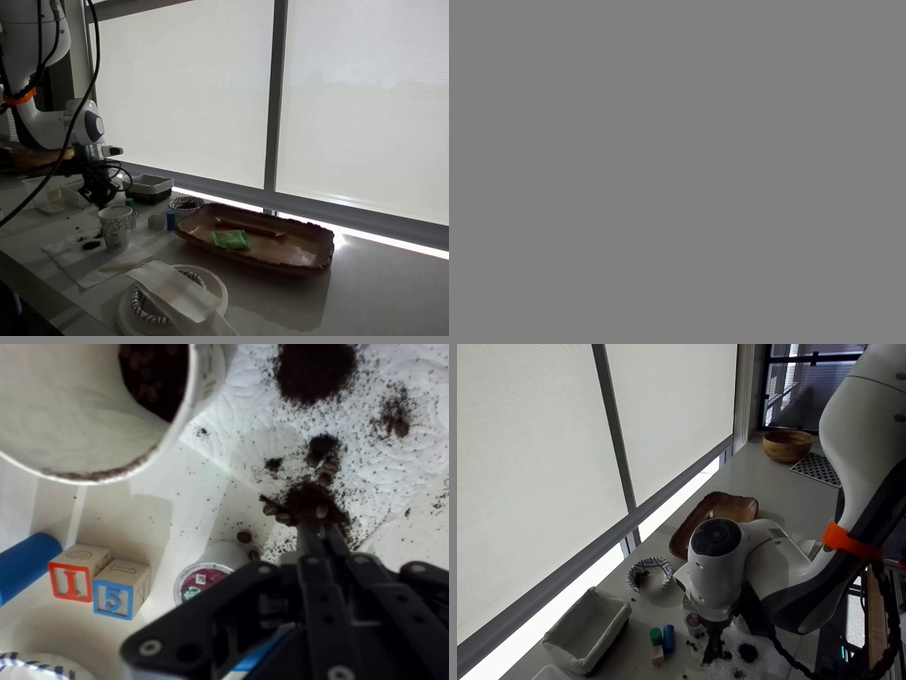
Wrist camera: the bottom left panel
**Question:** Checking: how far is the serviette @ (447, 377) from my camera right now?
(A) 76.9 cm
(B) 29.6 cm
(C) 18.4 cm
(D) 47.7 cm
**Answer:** C

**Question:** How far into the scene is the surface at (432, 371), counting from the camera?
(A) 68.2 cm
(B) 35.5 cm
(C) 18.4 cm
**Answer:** C

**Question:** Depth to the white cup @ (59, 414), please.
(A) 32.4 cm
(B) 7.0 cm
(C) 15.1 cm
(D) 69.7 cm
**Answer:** C

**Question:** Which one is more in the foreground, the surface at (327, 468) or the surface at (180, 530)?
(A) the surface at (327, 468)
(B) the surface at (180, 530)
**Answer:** A

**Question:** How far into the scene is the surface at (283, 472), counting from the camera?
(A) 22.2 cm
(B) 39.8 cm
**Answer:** A

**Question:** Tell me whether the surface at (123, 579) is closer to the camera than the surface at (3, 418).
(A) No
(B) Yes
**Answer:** A

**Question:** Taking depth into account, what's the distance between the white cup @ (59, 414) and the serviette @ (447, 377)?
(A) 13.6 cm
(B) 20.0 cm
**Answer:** B

